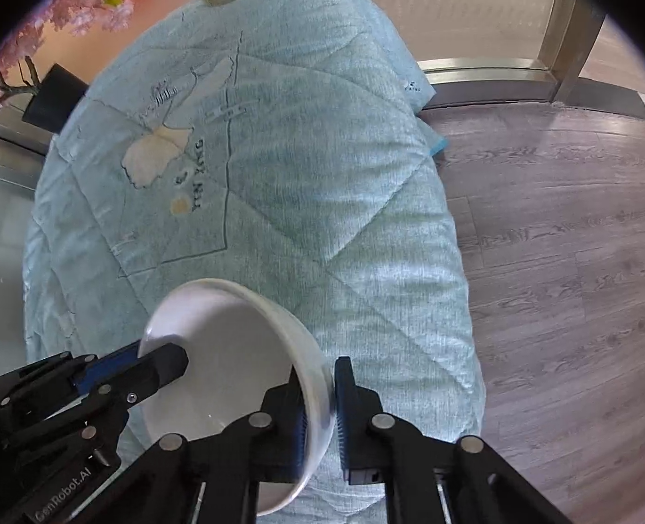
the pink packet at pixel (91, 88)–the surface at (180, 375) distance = No pink packet in view.
quilt position in the image = (319, 196)
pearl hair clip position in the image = Pearl hair clip not found.
